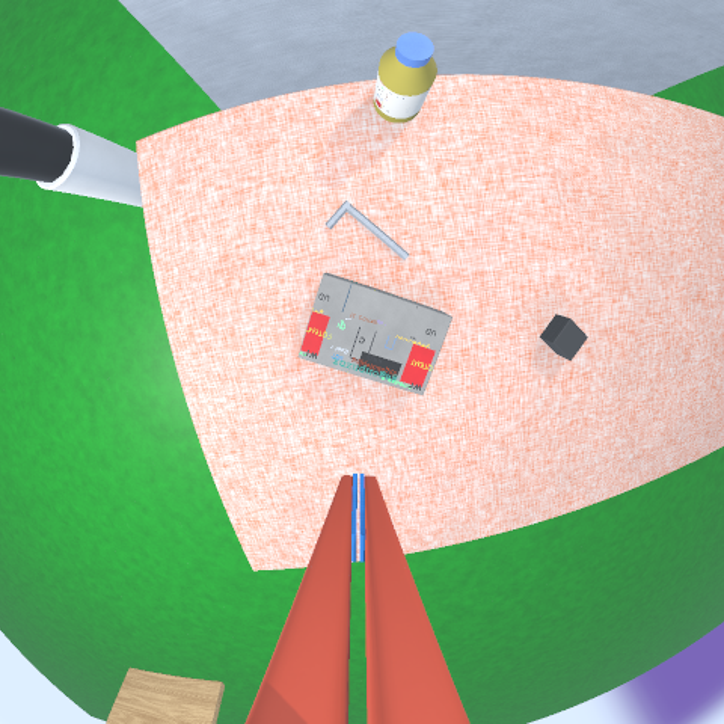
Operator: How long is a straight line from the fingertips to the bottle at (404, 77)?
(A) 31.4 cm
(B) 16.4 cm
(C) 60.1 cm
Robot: A
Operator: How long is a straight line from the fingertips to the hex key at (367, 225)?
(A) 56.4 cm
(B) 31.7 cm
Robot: B
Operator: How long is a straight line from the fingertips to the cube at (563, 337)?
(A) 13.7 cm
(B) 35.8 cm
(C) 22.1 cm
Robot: B
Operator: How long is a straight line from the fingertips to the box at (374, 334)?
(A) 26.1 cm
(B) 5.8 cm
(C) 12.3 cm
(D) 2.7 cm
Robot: A
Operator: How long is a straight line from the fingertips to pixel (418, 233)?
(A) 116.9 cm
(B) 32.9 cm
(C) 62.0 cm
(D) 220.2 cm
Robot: B
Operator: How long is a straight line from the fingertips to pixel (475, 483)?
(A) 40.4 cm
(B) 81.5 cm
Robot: A
